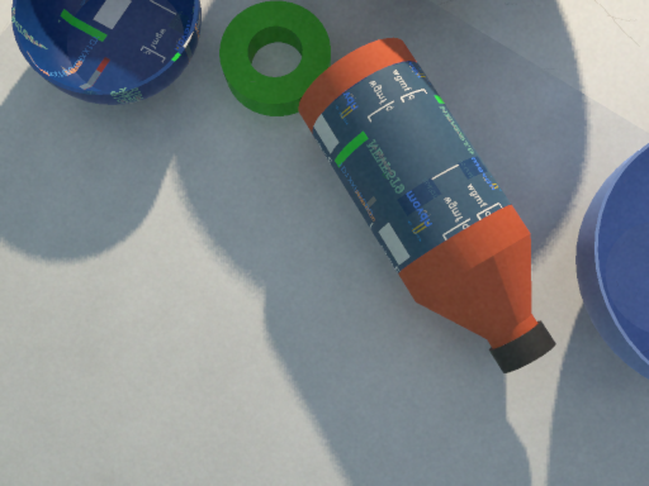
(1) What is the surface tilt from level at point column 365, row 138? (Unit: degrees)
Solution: 32
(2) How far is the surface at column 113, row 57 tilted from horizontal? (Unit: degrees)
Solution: 0
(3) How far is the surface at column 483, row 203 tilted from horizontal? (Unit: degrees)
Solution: 23
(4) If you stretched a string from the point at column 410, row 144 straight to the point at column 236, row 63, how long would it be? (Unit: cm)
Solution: 12.4
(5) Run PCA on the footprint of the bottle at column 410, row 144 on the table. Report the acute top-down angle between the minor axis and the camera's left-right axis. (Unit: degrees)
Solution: 29
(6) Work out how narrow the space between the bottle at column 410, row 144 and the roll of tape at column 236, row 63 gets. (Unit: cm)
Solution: 1.2
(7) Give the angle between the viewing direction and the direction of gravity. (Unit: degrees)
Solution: 11
